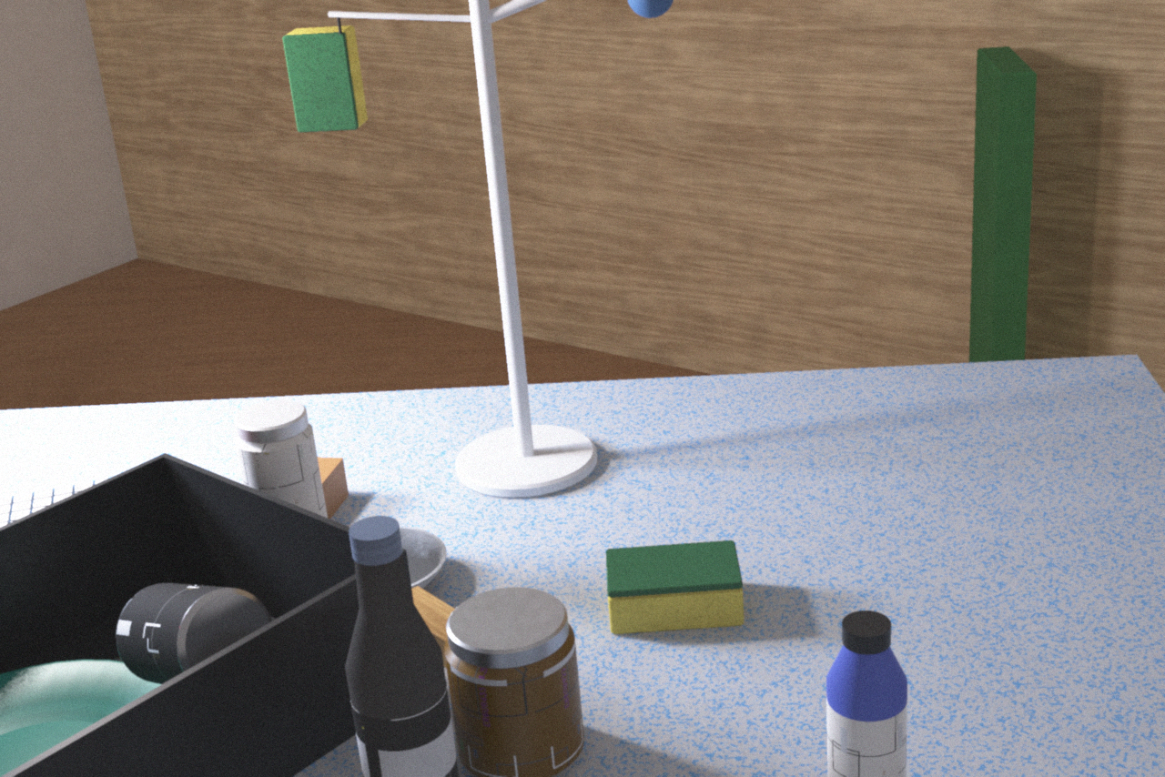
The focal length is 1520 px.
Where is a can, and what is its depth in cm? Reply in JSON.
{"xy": [183, 627], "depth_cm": 104.0}
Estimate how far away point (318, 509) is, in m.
1.299
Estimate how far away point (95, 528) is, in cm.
124.8
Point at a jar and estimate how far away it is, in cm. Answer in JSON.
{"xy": [514, 684], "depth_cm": 99.9}
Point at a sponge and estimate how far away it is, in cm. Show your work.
Position in the image: (325, 78)
Edge pixels: (317, 27), (332, 130)
Span in the image = sqrt((332 - 317)^2 + (130 - 27)^2) = 104 px
True span: about 9.1 cm
Depth = focal length * true span / span in the image = 1520 * 9.1 / 104 = 133.0 cm
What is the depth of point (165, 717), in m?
0.970
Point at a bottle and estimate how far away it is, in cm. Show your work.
Position in the image: (866, 701)
Edge pixels: (826, 693), (906, 693)
Span in the image = 906 - 826 = 80 px
True span: about 4.9 cm
Depth = focal length * true span / span in the image = 1520 * 4.9 / 80 = 93.1 cm
